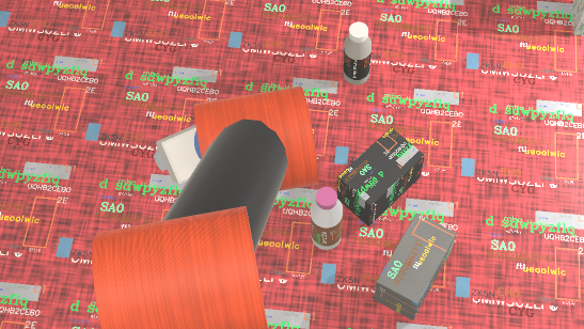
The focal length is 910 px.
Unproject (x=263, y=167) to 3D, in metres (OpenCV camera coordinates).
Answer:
(-0.027, 0.003, 0.859)

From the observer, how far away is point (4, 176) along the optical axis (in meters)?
1.464

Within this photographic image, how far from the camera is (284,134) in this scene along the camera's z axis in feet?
3.070

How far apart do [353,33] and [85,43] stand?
1.564ft

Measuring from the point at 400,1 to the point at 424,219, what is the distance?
0.460 metres

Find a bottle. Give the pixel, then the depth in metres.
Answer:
[357, 55], 1.444 metres

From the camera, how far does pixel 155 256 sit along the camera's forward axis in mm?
665

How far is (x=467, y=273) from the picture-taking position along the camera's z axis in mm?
1362

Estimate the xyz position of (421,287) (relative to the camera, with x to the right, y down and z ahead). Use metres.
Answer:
(0.183, 0.175, 1.272)

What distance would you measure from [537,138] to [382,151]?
27.9cm

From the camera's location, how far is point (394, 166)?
4.469ft

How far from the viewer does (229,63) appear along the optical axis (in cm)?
154.9

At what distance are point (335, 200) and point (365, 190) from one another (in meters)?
0.091

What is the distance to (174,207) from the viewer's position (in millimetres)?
768

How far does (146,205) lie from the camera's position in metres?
1.432
